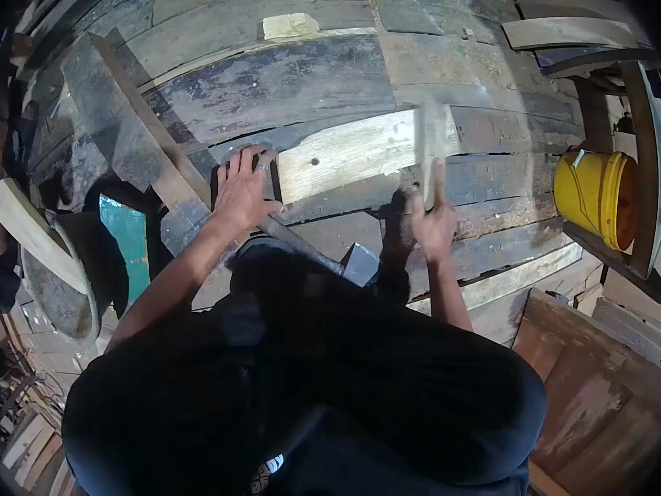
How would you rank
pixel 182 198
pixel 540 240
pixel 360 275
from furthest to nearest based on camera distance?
pixel 540 240
pixel 360 275
pixel 182 198

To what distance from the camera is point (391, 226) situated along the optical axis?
526mm

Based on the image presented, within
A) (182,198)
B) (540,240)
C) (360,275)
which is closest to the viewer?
(182,198)

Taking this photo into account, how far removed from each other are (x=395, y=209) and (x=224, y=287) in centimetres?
40.1

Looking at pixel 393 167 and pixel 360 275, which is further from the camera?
pixel 360 275

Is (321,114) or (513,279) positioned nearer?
(321,114)

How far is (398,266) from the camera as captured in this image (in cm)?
52.4

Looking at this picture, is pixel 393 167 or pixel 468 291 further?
pixel 468 291

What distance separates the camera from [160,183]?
1.153ft

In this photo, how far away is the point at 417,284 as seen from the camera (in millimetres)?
577

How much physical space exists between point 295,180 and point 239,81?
227mm

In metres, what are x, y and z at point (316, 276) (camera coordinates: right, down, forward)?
(-0.029, 0.058, 0.517)

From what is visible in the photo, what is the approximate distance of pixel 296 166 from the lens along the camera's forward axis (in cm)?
43.1

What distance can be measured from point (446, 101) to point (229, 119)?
1.437ft

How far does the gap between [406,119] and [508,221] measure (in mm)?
388

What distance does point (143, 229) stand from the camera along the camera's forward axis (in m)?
0.34

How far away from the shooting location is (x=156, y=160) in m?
0.34

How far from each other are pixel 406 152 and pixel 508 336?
0.72 meters

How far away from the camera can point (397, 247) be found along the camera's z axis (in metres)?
0.53

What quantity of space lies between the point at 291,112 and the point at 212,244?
0.28 metres

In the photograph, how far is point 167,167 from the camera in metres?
0.34

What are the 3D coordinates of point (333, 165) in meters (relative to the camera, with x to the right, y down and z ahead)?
(0.007, -0.148, 0.438)

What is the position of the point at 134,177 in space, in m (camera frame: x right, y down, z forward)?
(-0.342, -0.126, 0.336)
